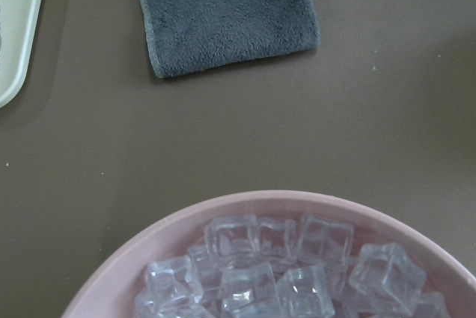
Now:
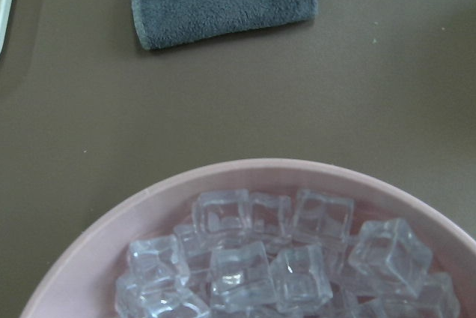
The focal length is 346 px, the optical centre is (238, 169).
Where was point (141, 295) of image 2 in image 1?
[159, 312]
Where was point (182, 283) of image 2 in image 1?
[196, 301]
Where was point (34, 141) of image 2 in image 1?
[54, 163]
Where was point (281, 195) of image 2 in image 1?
[287, 219]
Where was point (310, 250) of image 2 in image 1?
[314, 270]
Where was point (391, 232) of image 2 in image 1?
[388, 255]
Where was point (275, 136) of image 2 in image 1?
[280, 158]
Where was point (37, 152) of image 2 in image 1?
[58, 174]
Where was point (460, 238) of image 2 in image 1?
[449, 263]
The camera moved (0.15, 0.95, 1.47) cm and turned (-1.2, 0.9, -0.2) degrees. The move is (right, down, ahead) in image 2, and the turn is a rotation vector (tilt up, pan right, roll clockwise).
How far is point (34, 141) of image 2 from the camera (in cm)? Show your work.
Same point in image 1: (54, 163)
Lens distortion: small
Without the rotation = (54, 163) rotated by (1.2, -0.9, 0.2) degrees = (47, 155)
Shift in y = 155 - 141 = 14 px
Pixels from centre = 155 - 169 = -14 px
Depth = (focal length × move down - pixels from centre × move ahead) / shift = (346 × 0.95 - (-14) × 1.47) / 14 = (328.7 - (-20.58)) / 14 = 349.28 / 14 = 24.9 cm
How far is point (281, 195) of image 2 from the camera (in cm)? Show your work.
Same point in image 1: (287, 219)
Lens distortion: small
Without the rotation = (287, 219) rotated by (1.2, -0.9, 0.2) degrees = (281, 212)
Shift in y = 212 - 195 = 17 px
Pixels from centre = 212 - 169 = 43 px
Depth = (focal length × move down - pixels from centre × move ahead) / shift = (346 × 0.95 - 43 × 1.47) / 17 = (328.7 - 63.21) / 17 = 265.49 / 17 = 15.6 cm
